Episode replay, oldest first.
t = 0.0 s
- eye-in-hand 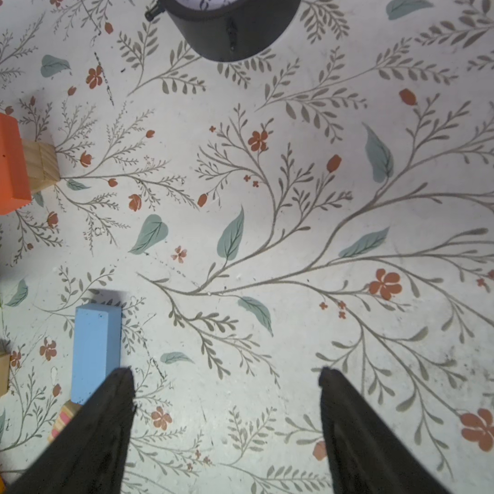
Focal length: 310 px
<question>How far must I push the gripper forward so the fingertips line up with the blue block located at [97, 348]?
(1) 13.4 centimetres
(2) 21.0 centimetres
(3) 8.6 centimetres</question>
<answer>3</answer>
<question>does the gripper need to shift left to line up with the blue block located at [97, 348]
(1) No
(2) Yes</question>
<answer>2</answer>
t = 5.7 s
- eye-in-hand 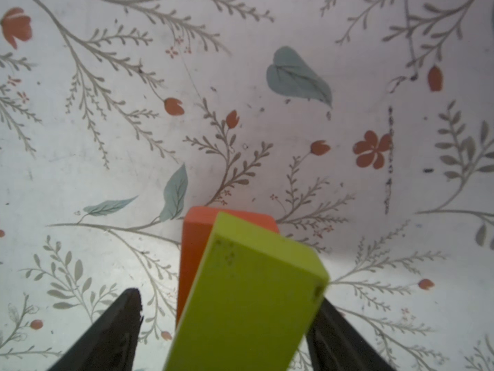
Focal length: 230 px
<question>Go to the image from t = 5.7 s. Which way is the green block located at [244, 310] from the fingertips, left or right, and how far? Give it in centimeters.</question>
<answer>right by 0.6 centimetres</answer>
